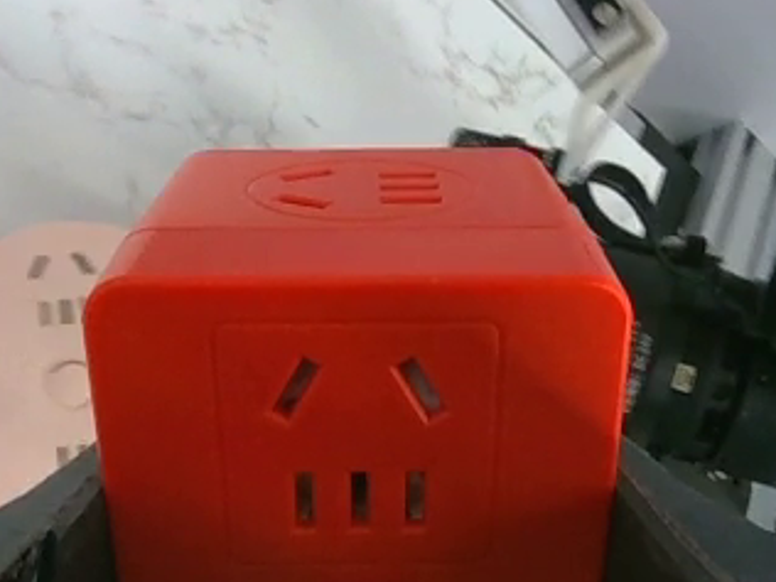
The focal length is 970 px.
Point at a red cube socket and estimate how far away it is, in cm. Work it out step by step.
Position in the image: (357, 352)
Opposite edges: (99, 427), (620, 427)
Size in pixels = 620 − 99 = 521 px
Physical size ≈ 5.7 cm
Distance = focal length × physical size / size in pixels = 970 × 5.7 / 521 = 10.6 cm
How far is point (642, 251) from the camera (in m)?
0.270
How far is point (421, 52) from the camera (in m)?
0.470
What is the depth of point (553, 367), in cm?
10.3
